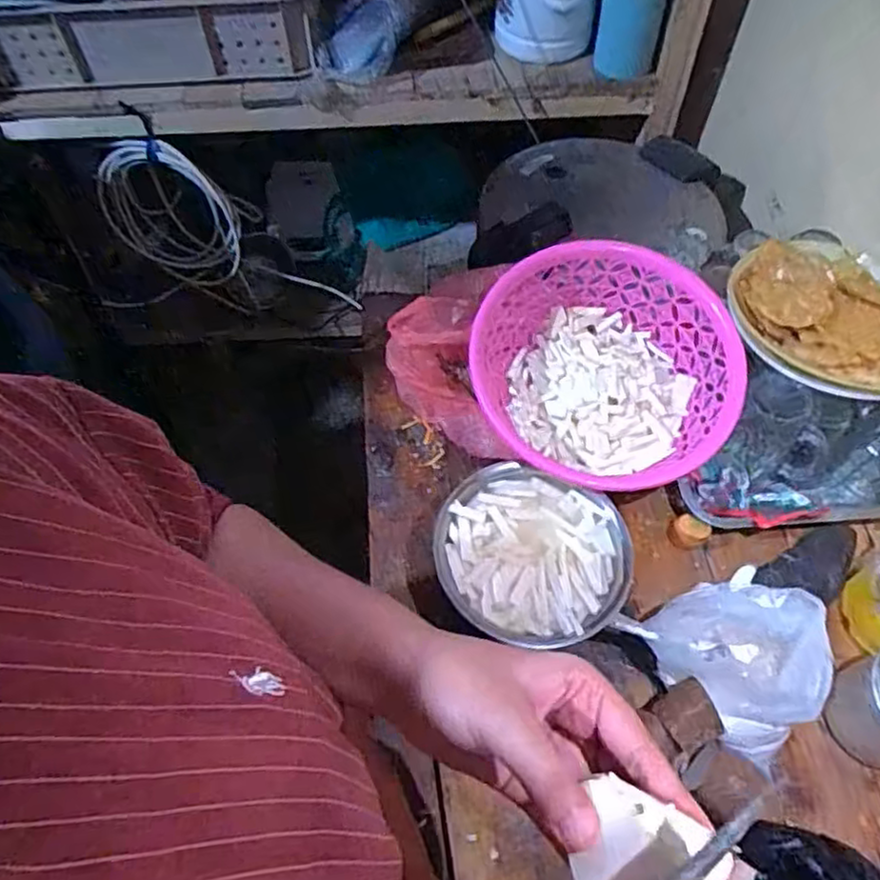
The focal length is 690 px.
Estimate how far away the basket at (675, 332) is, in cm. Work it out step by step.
Endpoints: (469, 367), (747, 367)
Actual size ≈ 28.3 cm
Size in the image = 747 - 469 = 278 px
Depth = focal length × actual size / size in the image = 690 × 28.3 / 278 = 70.2 cm
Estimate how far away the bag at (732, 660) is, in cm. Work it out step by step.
Endpoints: (619, 616), (767, 769)
Actual size ≈ 18.1 cm
Size in the image = √((767 - 619)² + (769 - 616)²) = 213 px
Depth = focal length × actual size / size in the image = 690 × 18.1 / 213 = 58.6 cm
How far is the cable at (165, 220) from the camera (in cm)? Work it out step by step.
Endpoints: (105, 156), (240, 274)
Actual size ≈ 37.6 cm
Size in the image = √((240 - 105)² + (274 - 156)²) = 179 px
Depth = focal length × actual size / size in the image = 690 × 37.6 / 179 = 144.9 cm
